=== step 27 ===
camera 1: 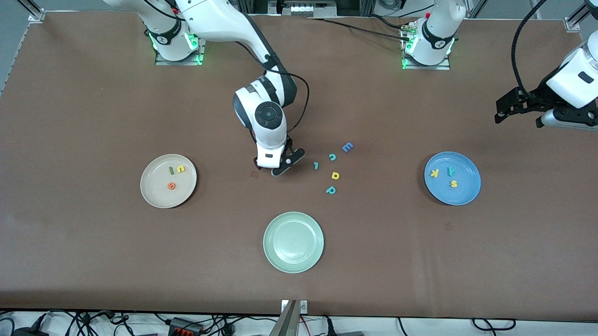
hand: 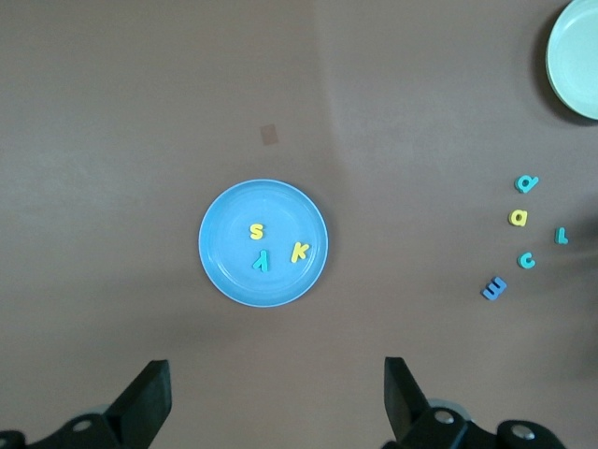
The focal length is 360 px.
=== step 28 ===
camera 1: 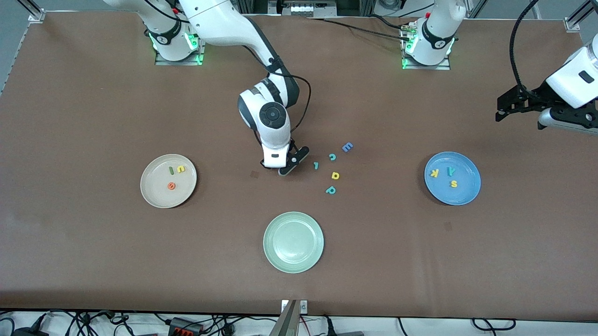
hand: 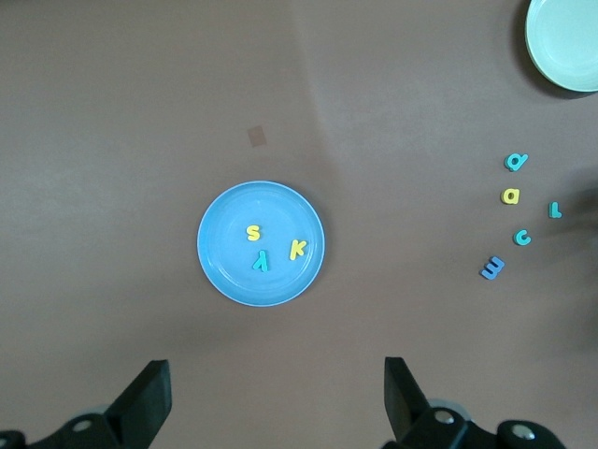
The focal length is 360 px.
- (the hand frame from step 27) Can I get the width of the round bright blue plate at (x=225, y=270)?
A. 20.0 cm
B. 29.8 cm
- A
